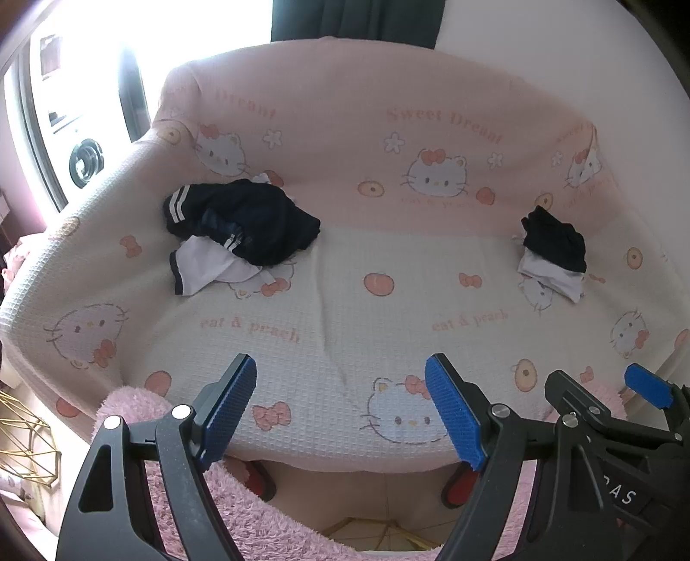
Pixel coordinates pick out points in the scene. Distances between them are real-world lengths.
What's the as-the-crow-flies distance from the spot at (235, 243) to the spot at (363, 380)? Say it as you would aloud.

thirteen inches

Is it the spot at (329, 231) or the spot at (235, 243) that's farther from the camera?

the spot at (329, 231)

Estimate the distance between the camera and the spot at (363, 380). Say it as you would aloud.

fourteen inches

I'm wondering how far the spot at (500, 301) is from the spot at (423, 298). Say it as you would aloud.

seven inches

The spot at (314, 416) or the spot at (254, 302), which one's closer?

the spot at (314, 416)

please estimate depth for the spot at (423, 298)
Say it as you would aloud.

eighteen inches

